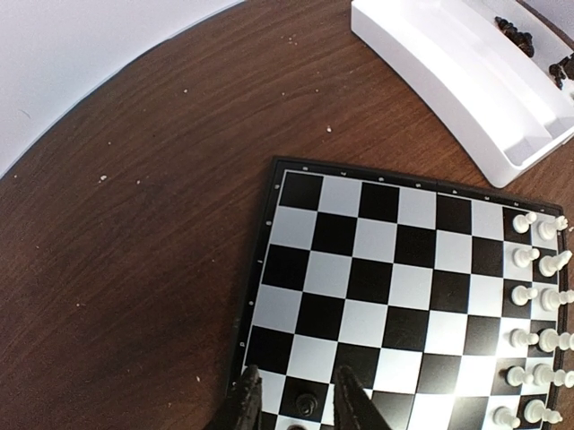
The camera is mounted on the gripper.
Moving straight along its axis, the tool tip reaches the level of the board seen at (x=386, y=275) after 0.117 metres.
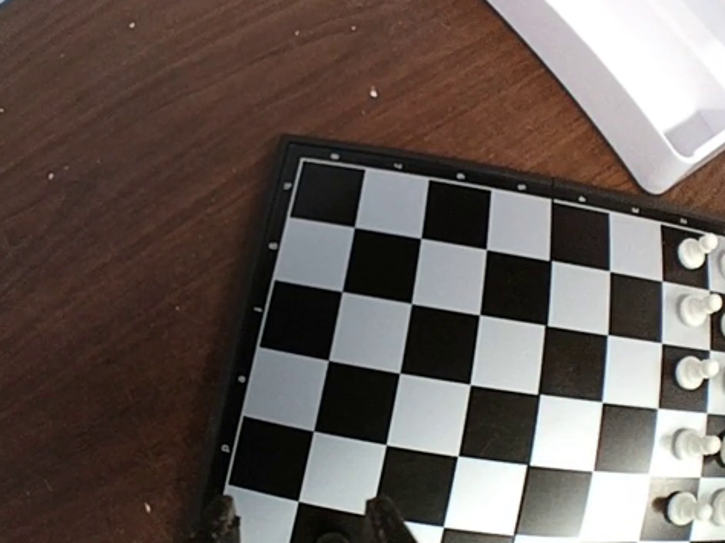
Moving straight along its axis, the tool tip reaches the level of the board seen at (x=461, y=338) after 0.120 metres.
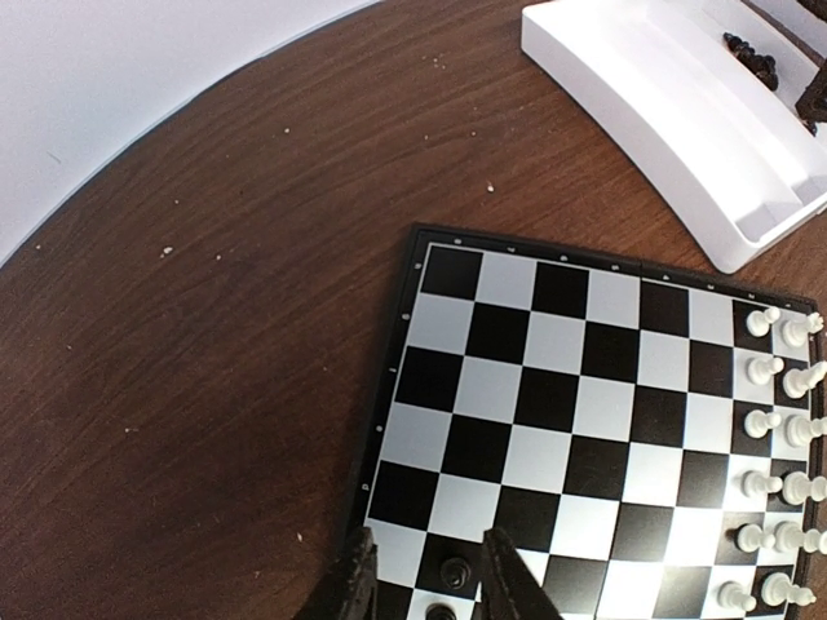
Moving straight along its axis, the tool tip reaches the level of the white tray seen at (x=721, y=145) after 0.249 metres.
